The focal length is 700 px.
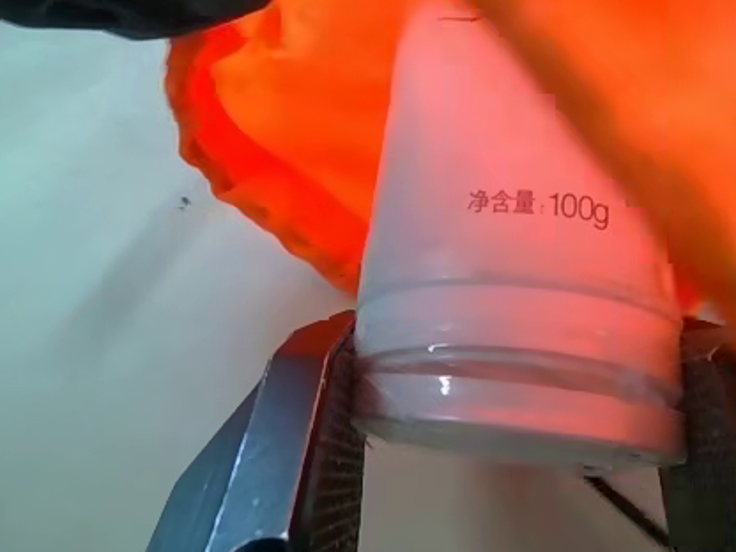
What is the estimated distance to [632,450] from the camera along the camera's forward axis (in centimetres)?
7.0

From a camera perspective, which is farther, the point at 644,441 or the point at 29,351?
the point at 29,351

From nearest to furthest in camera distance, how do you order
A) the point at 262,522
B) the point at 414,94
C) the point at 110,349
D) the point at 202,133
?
1. the point at 262,522
2. the point at 414,94
3. the point at 202,133
4. the point at 110,349

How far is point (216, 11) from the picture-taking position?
10.5 cm

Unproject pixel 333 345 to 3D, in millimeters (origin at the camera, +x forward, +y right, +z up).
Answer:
(79, -4, -8)

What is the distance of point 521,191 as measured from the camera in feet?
0.250

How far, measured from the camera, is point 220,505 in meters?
0.063

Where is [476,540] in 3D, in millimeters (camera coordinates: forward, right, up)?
(112, 18, -44)

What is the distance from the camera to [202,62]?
121mm

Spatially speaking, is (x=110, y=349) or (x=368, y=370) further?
(x=110, y=349)

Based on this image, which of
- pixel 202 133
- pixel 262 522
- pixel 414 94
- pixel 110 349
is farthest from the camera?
pixel 110 349

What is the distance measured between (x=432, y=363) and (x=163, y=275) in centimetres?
12.3

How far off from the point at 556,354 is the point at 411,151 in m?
0.032

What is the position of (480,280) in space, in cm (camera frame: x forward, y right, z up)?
(7.5, 1.2, 0.0)

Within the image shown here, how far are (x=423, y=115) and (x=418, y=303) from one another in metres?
0.025

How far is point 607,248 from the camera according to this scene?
0.242ft

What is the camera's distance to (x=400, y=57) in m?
0.096

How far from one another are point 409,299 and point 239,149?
0.060 m

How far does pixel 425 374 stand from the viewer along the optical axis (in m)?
0.073

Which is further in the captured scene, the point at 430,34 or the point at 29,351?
the point at 29,351

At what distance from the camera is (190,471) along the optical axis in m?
0.067

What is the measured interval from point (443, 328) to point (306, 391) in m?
0.016
